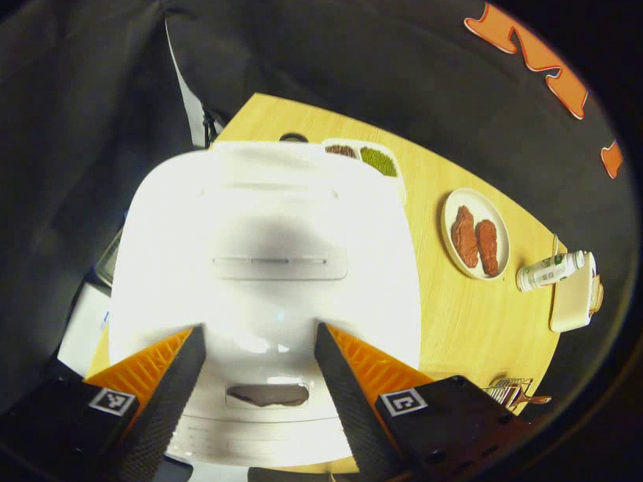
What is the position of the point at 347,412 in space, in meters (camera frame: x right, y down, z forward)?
(0.019, 0.088, 0.090)

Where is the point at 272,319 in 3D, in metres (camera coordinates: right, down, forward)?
(-0.030, 0.058, 0.152)

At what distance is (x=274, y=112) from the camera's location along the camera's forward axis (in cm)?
47.9

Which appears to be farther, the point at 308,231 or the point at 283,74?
the point at 283,74

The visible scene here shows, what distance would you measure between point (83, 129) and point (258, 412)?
2.345 ft

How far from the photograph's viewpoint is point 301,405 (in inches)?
5.36

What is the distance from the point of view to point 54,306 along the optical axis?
42.1cm

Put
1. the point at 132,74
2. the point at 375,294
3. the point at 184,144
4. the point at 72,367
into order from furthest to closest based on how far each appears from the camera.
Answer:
the point at 184,144 → the point at 72,367 → the point at 132,74 → the point at 375,294

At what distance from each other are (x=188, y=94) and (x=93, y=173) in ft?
1.69

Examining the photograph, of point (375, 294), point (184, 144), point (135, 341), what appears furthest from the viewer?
point (184, 144)

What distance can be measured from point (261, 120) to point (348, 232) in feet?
1.37

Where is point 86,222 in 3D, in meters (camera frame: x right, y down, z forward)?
(-0.701, -0.064, 0.510)

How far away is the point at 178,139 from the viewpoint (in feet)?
2.87

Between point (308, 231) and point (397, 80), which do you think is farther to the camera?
point (397, 80)

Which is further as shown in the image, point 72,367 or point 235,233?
point 72,367

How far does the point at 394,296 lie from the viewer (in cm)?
17.7

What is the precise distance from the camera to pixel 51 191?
311mm

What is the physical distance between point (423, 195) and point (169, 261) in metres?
0.46

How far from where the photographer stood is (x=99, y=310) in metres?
0.59

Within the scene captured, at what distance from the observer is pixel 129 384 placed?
64mm

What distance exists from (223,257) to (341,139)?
0.41 m

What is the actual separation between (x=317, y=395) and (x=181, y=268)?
0.449ft

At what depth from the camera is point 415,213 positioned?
44.7 centimetres
